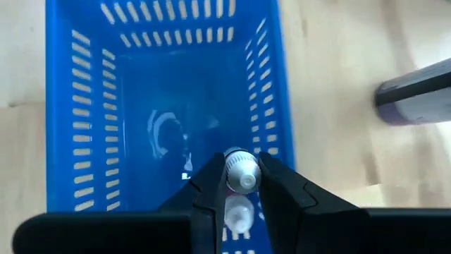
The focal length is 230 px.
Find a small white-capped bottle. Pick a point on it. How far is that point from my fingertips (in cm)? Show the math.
Where the fingertips would meet: at (246, 164), depth ≈ 10.9 cm
Small white-capped bottle: at (239, 176), depth ≈ 9.0 cm
Ahead = object depth - fingertip depth = 9.0 - 10.9 = -1.9 cm
Right of the fingertips ≈ -0.4 cm
Down from the fingertips ≈ 0.2 cm
Total distance = sqrt(ahead^2 + right^2 + down^2) = sqrt((-1.9)^2 + (-0.4)^2 + 0.2^2) = 2.0 cm
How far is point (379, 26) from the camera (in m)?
0.17
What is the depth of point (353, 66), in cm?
16.9
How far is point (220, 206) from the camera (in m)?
0.08
